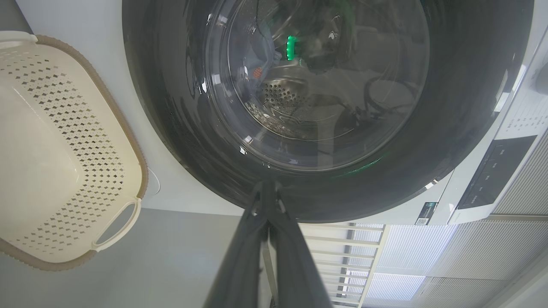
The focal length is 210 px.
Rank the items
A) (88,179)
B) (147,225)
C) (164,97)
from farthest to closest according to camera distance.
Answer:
(147,225)
(88,179)
(164,97)

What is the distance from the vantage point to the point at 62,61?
0.927 ft

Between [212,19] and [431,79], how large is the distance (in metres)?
0.28

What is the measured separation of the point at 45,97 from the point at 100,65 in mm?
114

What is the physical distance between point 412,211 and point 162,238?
653 millimetres

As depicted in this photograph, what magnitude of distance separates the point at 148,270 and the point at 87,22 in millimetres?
595

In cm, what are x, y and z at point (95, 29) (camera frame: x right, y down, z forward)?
(-25.7, -17.3, 29.0)

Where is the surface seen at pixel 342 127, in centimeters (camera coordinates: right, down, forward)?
(11.2, -3.5, 34.0)

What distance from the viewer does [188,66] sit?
10.70 inches

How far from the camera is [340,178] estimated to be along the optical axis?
326 millimetres

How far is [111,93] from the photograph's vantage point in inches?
13.44

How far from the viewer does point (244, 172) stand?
347mm

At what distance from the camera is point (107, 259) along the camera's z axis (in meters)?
0.45

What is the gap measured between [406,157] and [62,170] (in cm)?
59.5

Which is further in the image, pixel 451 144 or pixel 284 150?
pixel 284 150

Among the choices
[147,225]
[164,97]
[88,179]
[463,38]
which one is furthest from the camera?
[147,225]

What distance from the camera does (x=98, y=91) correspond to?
1.049 ft

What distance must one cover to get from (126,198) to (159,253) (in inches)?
12.35

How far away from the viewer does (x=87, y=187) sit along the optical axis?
403mm

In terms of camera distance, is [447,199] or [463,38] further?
[447,199]

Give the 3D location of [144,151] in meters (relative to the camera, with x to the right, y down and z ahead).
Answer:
(-0.254, 0.005, 0.409)

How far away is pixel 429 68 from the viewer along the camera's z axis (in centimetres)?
24.5
